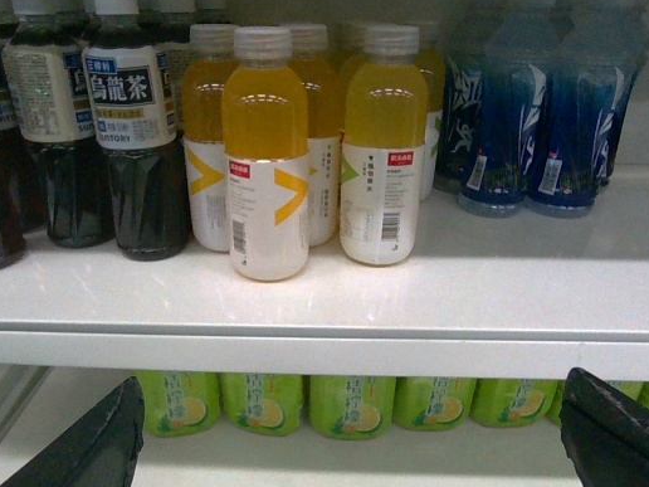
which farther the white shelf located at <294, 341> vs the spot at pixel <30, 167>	the spot at pixel <30, 167>
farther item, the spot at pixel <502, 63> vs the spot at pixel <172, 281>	the spot at pixel <502, 63>
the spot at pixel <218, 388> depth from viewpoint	571 millimeters
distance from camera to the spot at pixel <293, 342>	348 millimeters
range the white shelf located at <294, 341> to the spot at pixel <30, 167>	295 millimeters
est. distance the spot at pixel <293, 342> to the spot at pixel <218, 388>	265 millimeters
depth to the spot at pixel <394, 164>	388 millimeters
